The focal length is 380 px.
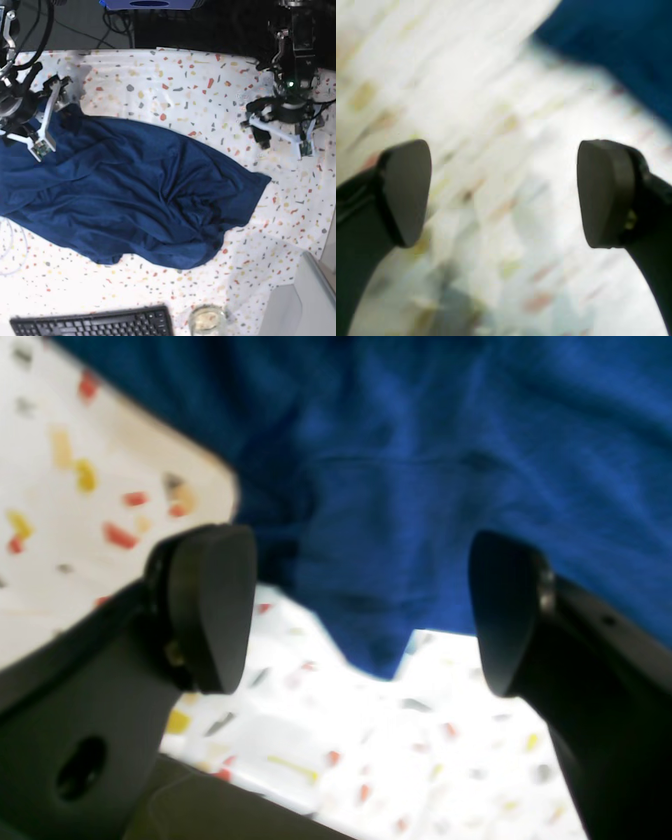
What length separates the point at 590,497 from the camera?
146mm

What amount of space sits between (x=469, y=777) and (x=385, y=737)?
0.055m

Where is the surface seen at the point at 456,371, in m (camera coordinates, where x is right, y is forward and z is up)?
(0.050, 0.156, 0.089)

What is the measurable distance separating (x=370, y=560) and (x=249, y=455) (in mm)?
67

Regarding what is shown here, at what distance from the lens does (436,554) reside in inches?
6.31

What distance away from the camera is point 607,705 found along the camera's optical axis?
0.059 metres

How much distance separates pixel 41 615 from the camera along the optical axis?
0.174 m

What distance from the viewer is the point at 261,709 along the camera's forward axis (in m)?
0.190

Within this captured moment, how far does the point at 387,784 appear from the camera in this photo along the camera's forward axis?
204 millimetres

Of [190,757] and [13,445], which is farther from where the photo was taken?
[190,757]

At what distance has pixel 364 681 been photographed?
7.48 inches

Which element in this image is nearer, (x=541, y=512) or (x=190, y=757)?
(x=541, y=512)

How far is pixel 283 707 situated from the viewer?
0.191 metres

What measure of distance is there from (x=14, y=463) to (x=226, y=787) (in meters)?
0.170

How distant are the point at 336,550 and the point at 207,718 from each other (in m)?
0.102

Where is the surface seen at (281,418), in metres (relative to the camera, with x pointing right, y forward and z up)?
(-0.022, 0.158, 0.069)

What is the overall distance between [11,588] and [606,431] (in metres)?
0.253

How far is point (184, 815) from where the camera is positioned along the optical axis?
0.198 meters

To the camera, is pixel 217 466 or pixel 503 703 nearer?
pixel 217 466

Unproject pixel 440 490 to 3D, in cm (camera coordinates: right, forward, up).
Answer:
(4.1, 14.9, 3.8)
